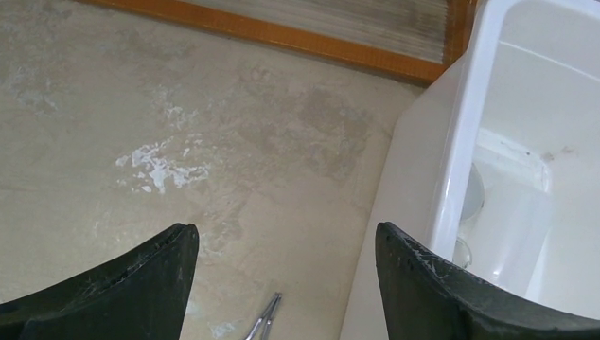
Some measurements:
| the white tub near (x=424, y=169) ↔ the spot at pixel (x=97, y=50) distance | 30.4 cm. |
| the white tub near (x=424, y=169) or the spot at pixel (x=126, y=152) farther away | The spot at pixel (x=126, y=152). |
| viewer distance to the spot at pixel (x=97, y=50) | 37.0 cm. |
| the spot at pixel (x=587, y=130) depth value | 36.9 cm. |
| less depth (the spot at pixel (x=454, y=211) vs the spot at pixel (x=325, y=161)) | The spot at pixel (x=454, y=211). |
